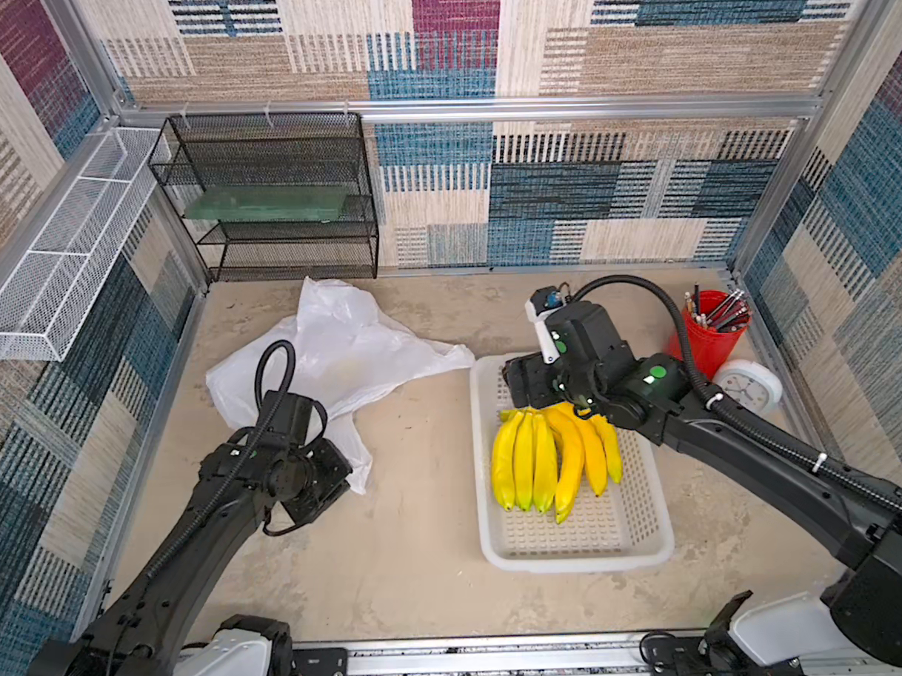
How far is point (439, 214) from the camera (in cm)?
116.4
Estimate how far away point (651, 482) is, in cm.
82.4
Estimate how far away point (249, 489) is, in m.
0.558
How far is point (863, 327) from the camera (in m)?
0.909
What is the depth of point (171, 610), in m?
0.442
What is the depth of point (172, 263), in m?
1.171
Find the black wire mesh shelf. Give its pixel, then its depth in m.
(266, 196), 1.077 m
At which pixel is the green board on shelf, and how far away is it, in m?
(311, 204), 1.089 m
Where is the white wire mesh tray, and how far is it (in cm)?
(86, 256), 72.1 cm
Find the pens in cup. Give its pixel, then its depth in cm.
(734, 312), 96.5 cm
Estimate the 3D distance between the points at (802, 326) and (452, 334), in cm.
66.8
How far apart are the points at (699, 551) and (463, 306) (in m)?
0.613
